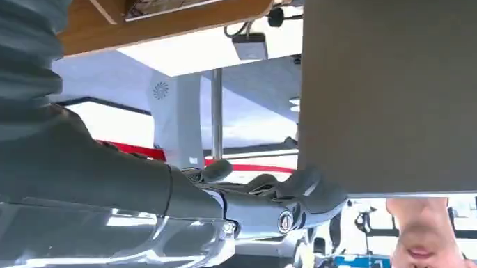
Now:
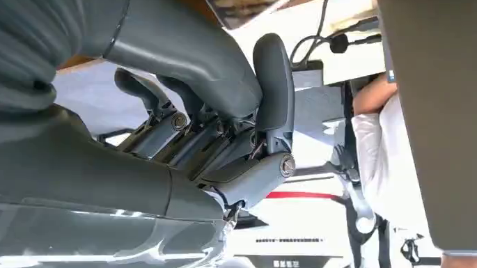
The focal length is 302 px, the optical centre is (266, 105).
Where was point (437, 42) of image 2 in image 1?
[343, 19]
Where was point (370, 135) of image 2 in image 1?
hidden
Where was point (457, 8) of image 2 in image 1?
out of view
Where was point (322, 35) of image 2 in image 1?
hidden
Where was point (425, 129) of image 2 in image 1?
[313, 95]
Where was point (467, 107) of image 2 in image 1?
[351, 78]
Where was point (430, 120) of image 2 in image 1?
[319, 88]
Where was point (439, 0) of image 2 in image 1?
out of view
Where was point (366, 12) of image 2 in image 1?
out of view
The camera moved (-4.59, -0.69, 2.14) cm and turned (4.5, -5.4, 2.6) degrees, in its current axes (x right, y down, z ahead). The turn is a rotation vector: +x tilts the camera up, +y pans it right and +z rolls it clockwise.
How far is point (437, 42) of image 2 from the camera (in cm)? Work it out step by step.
In image 1: (343, 19)
Lens distortion: small
Corrected for the turn = (343, 19) rotated by (-4.5, 5.4, -2.6) degrees = (369, 38)
Parallax in x = 369 - 437 = -68 px
Pixels from centre = 369 - 266 = 103 px
Depth = (focal length * move right - pixels from centre * move ahead) / parallax = (302 * (-4.59) - 103 * 2.14) / (-68) = (-1386.18 - 220.42) / (-68) = -1606.6 / (-68) = 23.6 cm
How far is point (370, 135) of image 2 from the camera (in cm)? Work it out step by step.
In image 1: hidden, so can't triangulate
Estimated depth ≈ 82.9 cm
